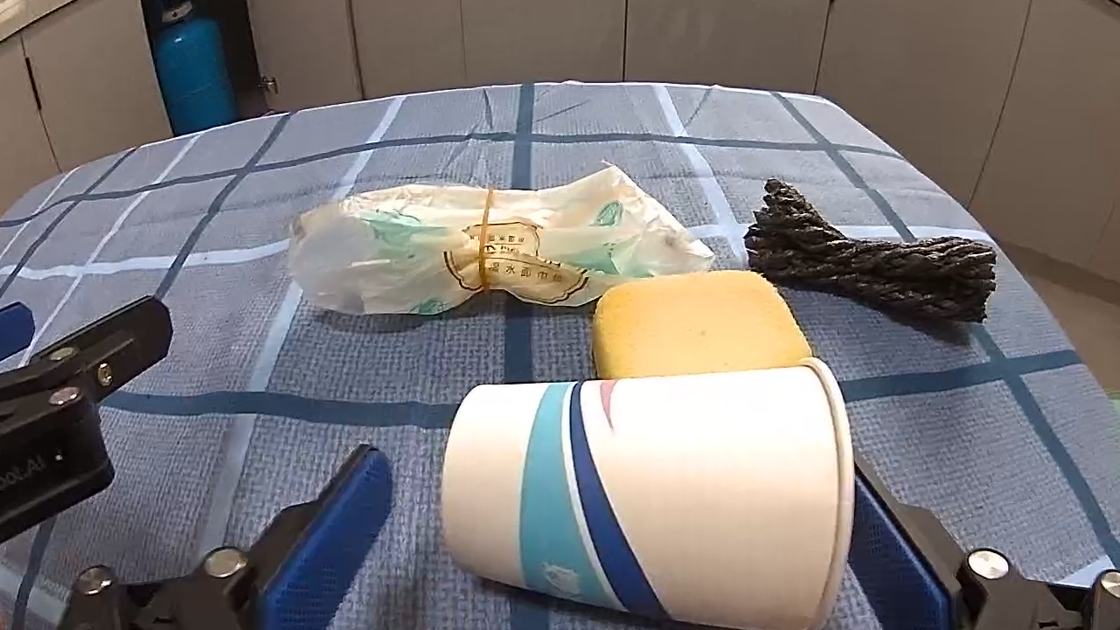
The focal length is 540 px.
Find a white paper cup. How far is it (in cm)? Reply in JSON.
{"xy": [656, 498], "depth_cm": 10.1}
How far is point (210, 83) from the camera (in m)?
1.316
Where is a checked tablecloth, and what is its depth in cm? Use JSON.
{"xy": [428, 148], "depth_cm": 31.8}
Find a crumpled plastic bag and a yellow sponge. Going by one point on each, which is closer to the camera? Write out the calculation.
Crumpled plastic bag: pixel (481, 262), depth ≈ 19.9 cm
Yellow sponge: pixel (699, 332), depth ≈ 17.0 cm
Depths: 17.0 < 19.9
Closer to the camera: yellow sponge
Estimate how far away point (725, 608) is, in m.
0.099
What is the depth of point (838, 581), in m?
0.091
